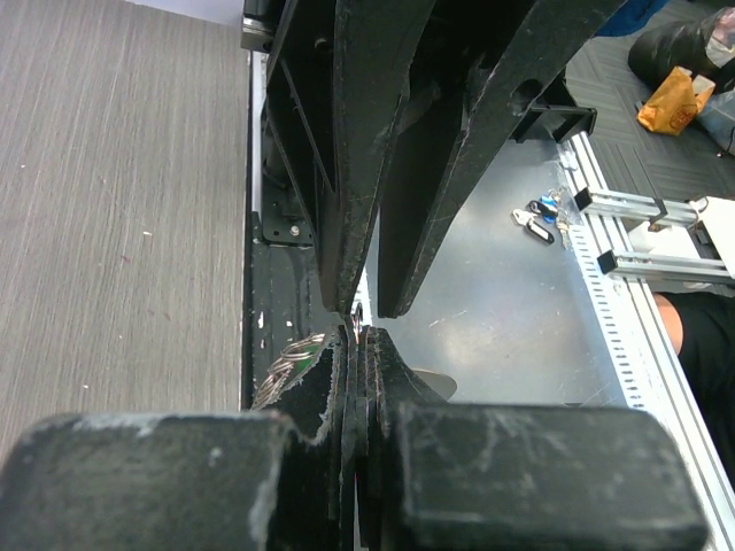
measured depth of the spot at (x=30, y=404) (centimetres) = 35.8
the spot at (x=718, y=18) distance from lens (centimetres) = 247.2
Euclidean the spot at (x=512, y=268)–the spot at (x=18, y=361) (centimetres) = 54.4
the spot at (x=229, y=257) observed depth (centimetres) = 47.6
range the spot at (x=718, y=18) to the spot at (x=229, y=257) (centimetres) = 320.9
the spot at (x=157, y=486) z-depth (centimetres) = 3.0
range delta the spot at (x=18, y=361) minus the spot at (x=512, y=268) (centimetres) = -23.7
